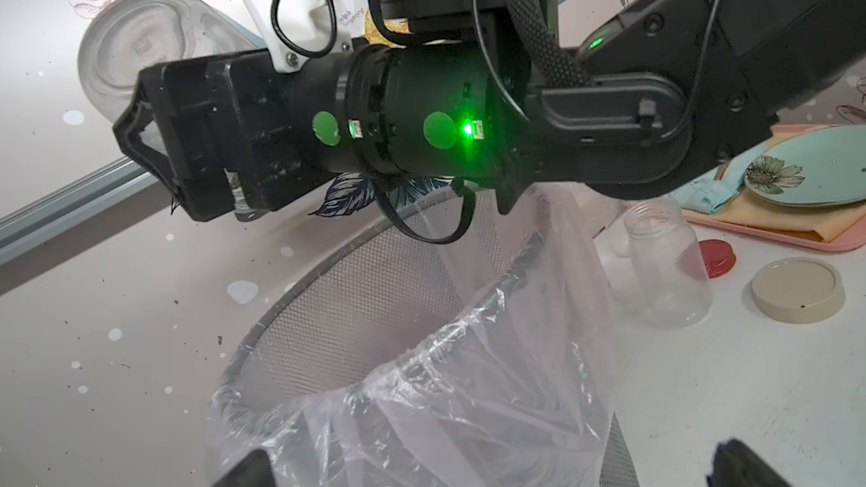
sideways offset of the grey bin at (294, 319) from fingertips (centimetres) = left 15.1
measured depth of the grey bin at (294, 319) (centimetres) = 35.1
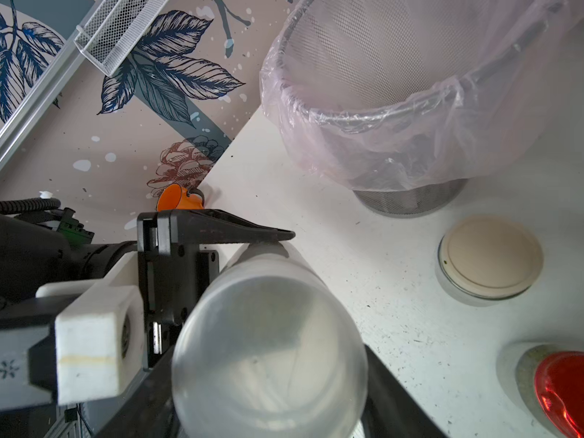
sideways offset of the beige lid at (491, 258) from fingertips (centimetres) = right 22.7
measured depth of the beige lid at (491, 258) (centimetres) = 25.1
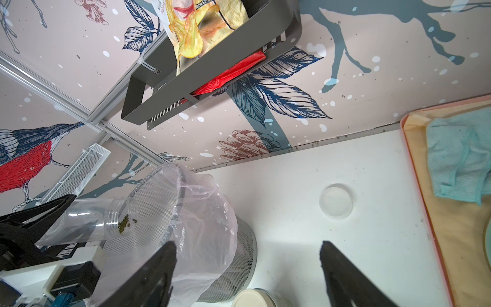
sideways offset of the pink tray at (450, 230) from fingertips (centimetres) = right 31.3
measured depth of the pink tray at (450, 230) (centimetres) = 26.5
